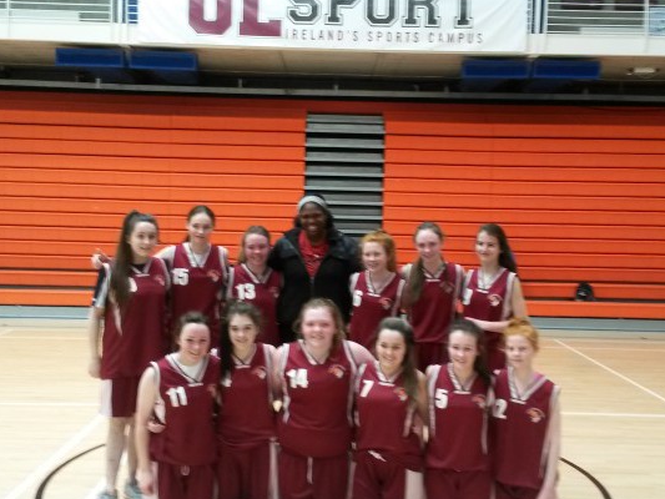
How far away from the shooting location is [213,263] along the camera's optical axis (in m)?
4.21

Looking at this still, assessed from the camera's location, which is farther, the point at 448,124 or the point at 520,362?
the point at 448,124

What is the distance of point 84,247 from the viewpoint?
11284 mm

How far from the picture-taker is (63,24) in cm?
978

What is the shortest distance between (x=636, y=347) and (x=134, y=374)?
755 cm

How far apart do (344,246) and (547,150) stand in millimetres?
7882

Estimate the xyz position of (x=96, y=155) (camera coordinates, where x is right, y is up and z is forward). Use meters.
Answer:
(-3.74, 1.49, 11.37)

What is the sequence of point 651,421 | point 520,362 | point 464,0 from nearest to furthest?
point 520,362, point 651,421, point 464,0

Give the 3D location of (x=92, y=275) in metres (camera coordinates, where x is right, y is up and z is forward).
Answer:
(-3.68, -0.40, 10.96)

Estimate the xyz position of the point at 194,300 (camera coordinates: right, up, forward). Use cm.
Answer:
(-81, -30, 416)

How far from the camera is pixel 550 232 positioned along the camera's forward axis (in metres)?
11.2

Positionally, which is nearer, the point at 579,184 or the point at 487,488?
the point at 487,488

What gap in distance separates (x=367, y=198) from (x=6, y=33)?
223 inches

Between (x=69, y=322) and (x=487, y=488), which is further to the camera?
(x=69, y=322)

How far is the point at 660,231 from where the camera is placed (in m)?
11.1

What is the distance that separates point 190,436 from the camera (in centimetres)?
329

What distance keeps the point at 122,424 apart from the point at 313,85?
339 inches

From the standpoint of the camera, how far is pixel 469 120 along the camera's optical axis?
1138cm

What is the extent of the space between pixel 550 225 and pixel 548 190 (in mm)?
564

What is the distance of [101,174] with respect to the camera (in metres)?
11.4

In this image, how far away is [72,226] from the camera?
1130 centimetres

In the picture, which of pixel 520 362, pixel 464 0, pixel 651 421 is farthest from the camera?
pixel 464 0

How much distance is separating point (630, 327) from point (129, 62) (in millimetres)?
8268
